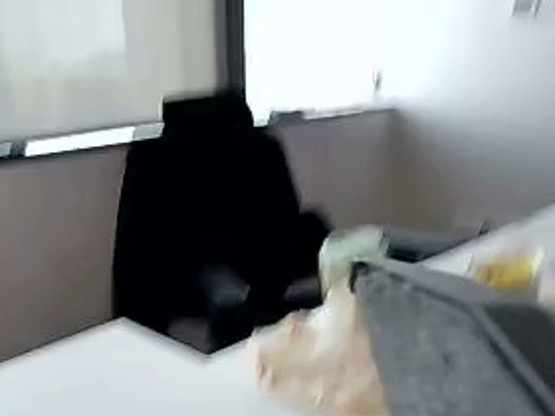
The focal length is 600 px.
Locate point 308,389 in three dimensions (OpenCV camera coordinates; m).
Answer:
(0.034, 0.209, 0.700)

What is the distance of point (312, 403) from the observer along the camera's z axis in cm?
69.1

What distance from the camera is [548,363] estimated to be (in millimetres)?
70

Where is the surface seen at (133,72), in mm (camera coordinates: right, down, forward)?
(-400, -380, 1657)

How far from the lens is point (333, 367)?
0.714 m

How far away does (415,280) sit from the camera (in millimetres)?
89

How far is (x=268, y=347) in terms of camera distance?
0.748 meters

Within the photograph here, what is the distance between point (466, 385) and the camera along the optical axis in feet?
0.246

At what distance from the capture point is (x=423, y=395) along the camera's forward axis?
3.29 inches

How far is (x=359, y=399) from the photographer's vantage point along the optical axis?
68.7cm

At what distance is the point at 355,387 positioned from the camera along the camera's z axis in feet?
2.278
